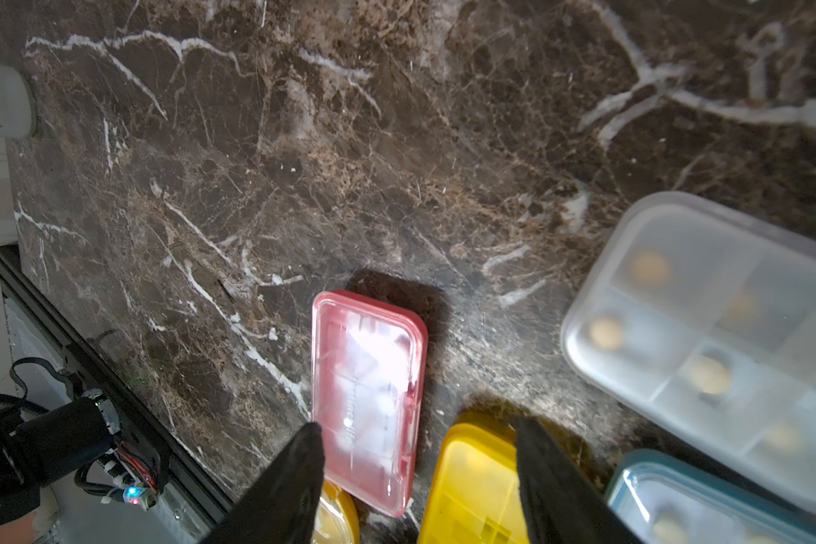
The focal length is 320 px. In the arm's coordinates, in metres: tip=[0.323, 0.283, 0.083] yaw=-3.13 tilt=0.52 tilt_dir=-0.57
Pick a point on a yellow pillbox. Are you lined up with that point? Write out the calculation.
Yellow pillbox: at (474, 487)
Where the gripper would land: (484, 338)
Error right in the image ≈ 0.002 m
Error up in the image ≈ -0.062 m
Image right, in the arm's axes = (cos(yaw), sin(yaw)) = (cos(-3.13), sin(-3.13)) = (-1.000, -0.012)
Image up, in the arm's axes = (-sin(yaw), cos(yaw)) = (0.012, -1.000)
Move = error right · image right + error up · image up = 0.002 · (-1.000, -0.012) + (-0.062) · (0.012, -1.000) = (-0.003, 0.062) m
New position = tip + move = (0.323, 0.283) + (-0.003, 0.062) = (0.320, 0.345) m
Distance to move = √((-0.003)² + 0.062²) = 0.062 m
Lined up (within 0.02 m)? 0.062 ≥ 0.02, so no
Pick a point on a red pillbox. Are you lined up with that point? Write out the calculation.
Red pillbox: at (367, 396)
Where the gripper would land: (484, 338)
Error right in the image ≈ -0.054 m
Error up in the image ≈ -0.031 m
Image right, in the arm's axes = (cos(yaw), sin(yaw)) = (cos(-3.13), sin(-3.13)) = (-1.000, -0.012)
Image up, in the arm's axes = (-sin(yaw), cos(yaw)) = (0.012, -1.000)
Move = error right · image right + error up · image up = -0.054 · (-1.000, -0.012) + (-0.031) · (0.012, -1.000) = (0.054, 0.032) m
New position = tip + move = (0.323, 0.283) + (0.054, 0.032) = (0.377, 0.315) m
Distance to move = √(0.054² + 0.032²) = 0.063 m
Lined up (within 0.02 m)? 0.063 ≥ 0.02, so no
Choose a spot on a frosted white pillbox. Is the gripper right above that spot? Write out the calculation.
Frosted white pillbox: at (732, 342)
Where the gripper would land: (484, 338)
Error right in the image ≈ 0.083 m
Error up in the image ≈ 0.023 m
Image right, in the arm's axes = (cos(yaw), sin(yaw)) = (cos(-3.13), sin(-3.13)) = (-1.000, -0.012)
Image up, in the arm's axes = (-sin(yaw), cos(yaw)) = (0.012, -1.000)
Move = error right · image right + error up · image up = 0.083 · (-1.000, -0.012) + 0.023 · (0.012, -1.000) = (-0.083, -0.024) m
New position = tip + move = (0.323, 0.283) + (-0.083, -0.024) = (0.240, 0.259) m
Distance to move = √((-0.083)² + (-0.024)²) = 0.086 m
Lined up (within 0.02 m)? 0.086 ≥ 0.02, so no
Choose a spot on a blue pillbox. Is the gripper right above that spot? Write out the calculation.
Blue pillbox: at (707, 501)
Where the gripper would land: (484, 338)
Error right in the image ≈ 0.086 m
Error up in the image ≈ -0.035 m
Image right, in the arm's axes = (cos(yaw), sin(yaw)) = (cos(-3.13), sin(-3.13)) = (-1.000, -0.012)
Image up, in the arm's axes = (-sin(yaw), cos(yaw)) = (0.012, -1.000)
Move = error right · image right + error up · image up = 0.086 · (-1.000, -0.012) + (-0.035) · (0.012, -1.000) = (-0.086, 0.034) m
New position = tip + move = (0.323, 0.283) + (-0.086, 0.034) = (0.237, 0.317) m
Distance to move = √((-0.086)² + 0.034²) = 0.092 m
Lined up (within 0.02 m)? 0.092 ≥ 0.02, so no
